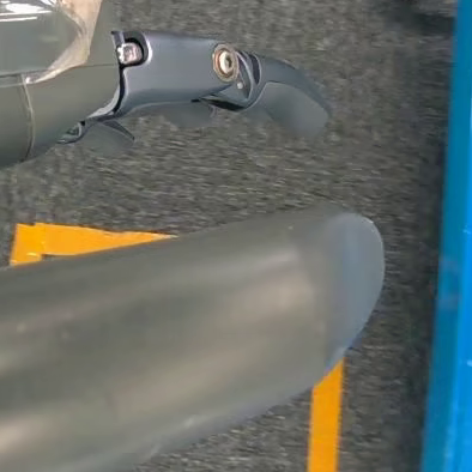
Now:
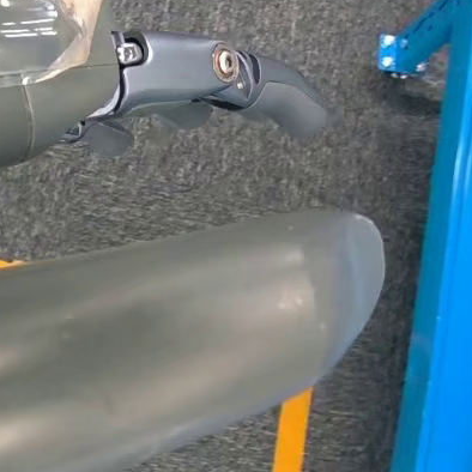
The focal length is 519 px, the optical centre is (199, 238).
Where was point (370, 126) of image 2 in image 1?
[385, 52]
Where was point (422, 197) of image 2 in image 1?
[445, 120]
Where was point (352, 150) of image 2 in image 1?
[367, 78]
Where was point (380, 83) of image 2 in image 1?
[391, 5]
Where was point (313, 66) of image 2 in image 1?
out of view
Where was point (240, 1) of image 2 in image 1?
out of view
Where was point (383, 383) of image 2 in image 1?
[419, 315]
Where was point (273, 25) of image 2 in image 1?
out of view
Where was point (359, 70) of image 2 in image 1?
out of view
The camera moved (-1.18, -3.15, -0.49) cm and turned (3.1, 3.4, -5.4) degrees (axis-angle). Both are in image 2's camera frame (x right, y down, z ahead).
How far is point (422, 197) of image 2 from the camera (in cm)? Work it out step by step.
Same point in image 1: (445, 120)
Lens distortion: small
With the camera's turn undone = (445, 120) rotated by (-3.1, -3.4, 5.4) degrees = (414, 173)
Parallax in y = 173 − 197 = -24 px
Pixels from centre = 173 − 238 = -65 px
Depth = (focal length × move down − pixels from centre × move ahead) / parallax = (519 × (-3.15) − (-65) × (-0.49)) / (-24) = (-1634.85 − 31.85) / (-24) = -1666.7 / (-24) = 69.4 cm
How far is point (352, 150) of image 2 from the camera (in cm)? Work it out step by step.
Same point in image 1: (367, 78)
Lens distortion: small
With the camera's turn undone = (367, 78) rotated by (-3.1, -3.4, 5.4) degrees = (344, 125)
Parallax in y = 125 − 150 = -25 px
Pixels from centre = 125 − 238 = -113 px
Depth = (focal length × move down − pixels from centre × move ahead) / parallax = (519 × (-3.15) − (-113) × (-0.49)) / (-25) = (-1634.85 − 55.37) / (-25) = -1690.22 / (-25) = 67.6 cm
